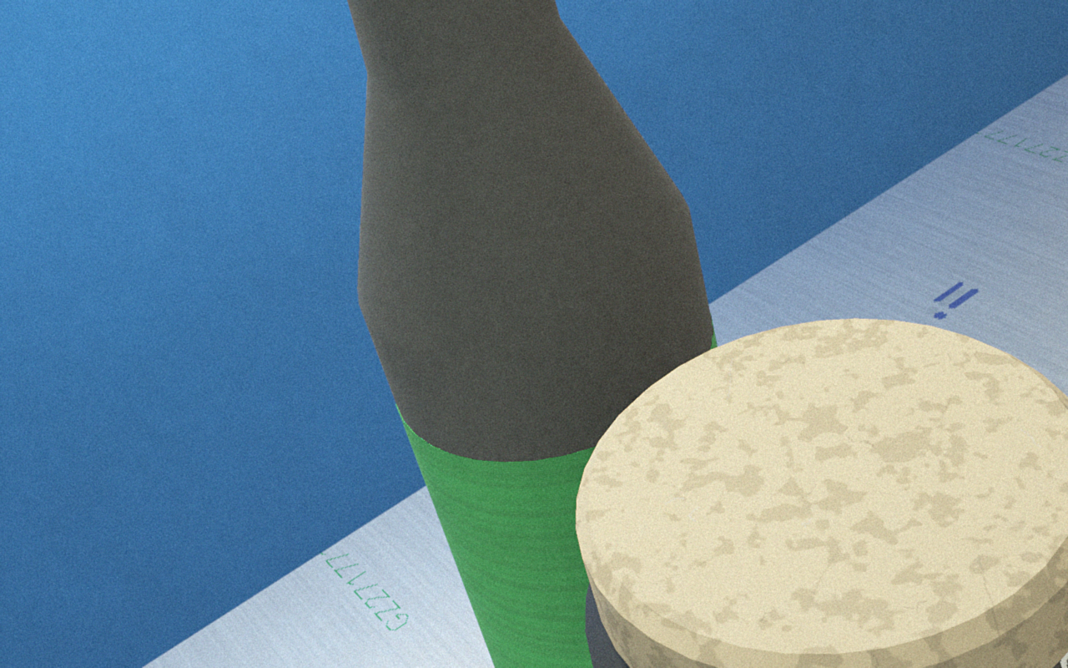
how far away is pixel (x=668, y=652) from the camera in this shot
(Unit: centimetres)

15.6 cm

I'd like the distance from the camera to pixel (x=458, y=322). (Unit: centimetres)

22.4 cm

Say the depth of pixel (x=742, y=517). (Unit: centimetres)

16.6 cm

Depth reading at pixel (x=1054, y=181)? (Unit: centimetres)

47.0 cm

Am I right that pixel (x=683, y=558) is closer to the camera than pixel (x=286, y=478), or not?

Yes

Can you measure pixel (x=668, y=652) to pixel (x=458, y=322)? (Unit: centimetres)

8.2 cm

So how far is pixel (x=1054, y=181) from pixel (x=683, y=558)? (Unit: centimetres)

35.3 cm

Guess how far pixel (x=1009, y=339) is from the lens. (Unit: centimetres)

41.1 cm

